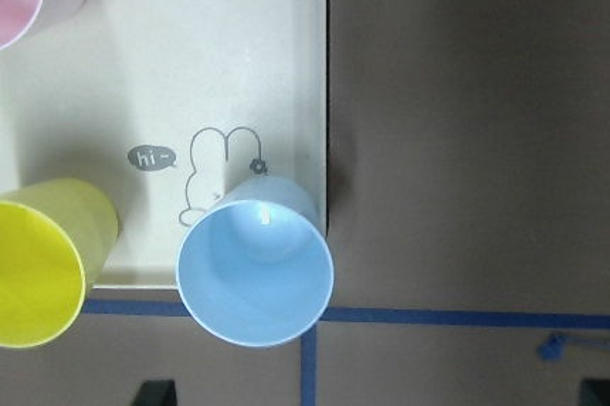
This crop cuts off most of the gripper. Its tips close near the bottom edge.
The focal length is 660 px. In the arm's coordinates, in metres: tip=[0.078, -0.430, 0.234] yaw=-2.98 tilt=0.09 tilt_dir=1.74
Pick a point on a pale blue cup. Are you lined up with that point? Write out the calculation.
Pale blue cup: pixel (254, 260)
Going straight down, the gripper lands at: (355, 172)
Gap right in the image ≈ -0.062 m
Gap up in the image ≈ -0.052 m
Image right, in the arm's axes = (cos(yaw), sin(yaw)) = (cos(-2.98), sin(-2.98)) = (-0.987, -0.161)
Image up, in the arm's axes = (-sin(yaw), cos(yaw)) = (0.161, -0.987)
Move = gap right · image right + gap up · image up = -0.062 · (-0.987, -0.161) + (-0.052) · (0.161, -0.987) = (0.053, 0.061) m
Goal = tip + move = (0.078, -0.430) + (0.053, 0.061) = (0.131, -0.369) m
Distance to move = √(0.053² + 0.061²) = 0.081 m
Lined up (within 0.02 m)? 0.081 ≥ 0.02, so no
